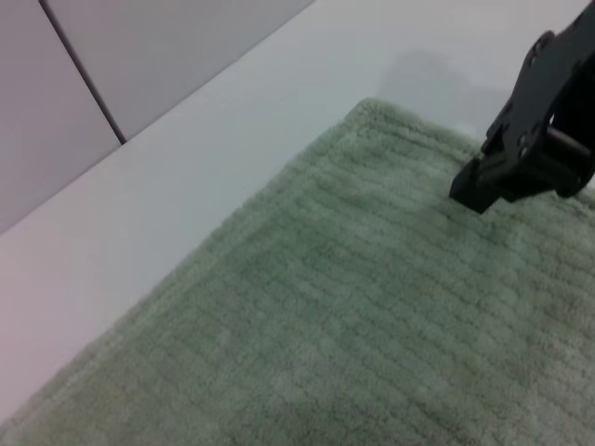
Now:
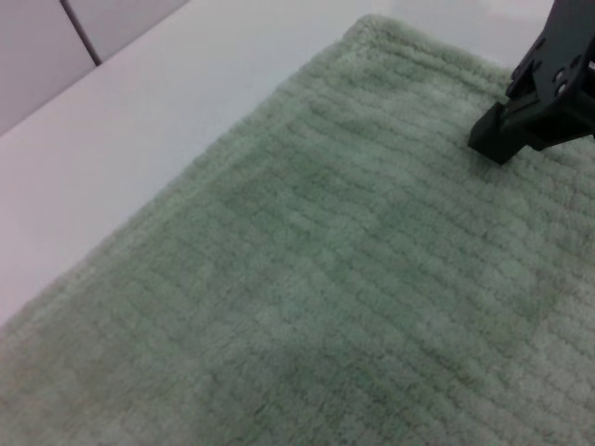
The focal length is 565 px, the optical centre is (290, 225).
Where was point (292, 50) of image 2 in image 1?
[299, 130]
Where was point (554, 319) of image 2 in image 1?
[543, 382]
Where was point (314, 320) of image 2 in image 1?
[324, 384]
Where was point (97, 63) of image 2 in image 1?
[121, 142]
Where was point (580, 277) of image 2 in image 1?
[566, 342]
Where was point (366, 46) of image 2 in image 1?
[366, 127]
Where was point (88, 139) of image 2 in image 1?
[115, 214]
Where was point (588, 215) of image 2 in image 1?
[571, 283]
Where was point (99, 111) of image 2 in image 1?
[125, 187]
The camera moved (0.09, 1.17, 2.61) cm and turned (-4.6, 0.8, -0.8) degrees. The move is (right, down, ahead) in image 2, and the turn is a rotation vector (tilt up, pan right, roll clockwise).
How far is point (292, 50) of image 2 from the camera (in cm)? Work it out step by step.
Match in image 1: (299, 130)
Lens distortion: small
With the camera's turn undone = (299, 130) rotated by (4.6, -0.8, 0.8) degrees = (293, 83)
Parallax in y = 83 − 50 = 33 px
Pixels from centre = 83 − 225 = -142 px
Depth = (focal length × move down − pixels from centre × move ahead) ÷ parallax = (565 × 1.17 − (-142) × 2.61) ÷ 33 = (661.05 − (-370.62)) ÷ 33 = 1031.67 ÷ 33 = 31.3 cm
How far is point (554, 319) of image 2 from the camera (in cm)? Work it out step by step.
Match in image 1: (543, 382)
Lens distortion: small
With the camera's turn undone = (543, 382) rotated by (4.6, -0.8, 0.8) degrees = (527, 337)
Parallax in x = 527 − 554 = -27 px
Pixels from centre = 527 − 290 = 237 px
Depth = (focal length × move right − pixels from centre × move ahead) ÷ parallax = (565 × 0.09 − 237 × 2.61) ÷ (-27) = (50.85 − 618.57) ÷ (-27) = -567.72 ÷ (-27) = 21.0 cm
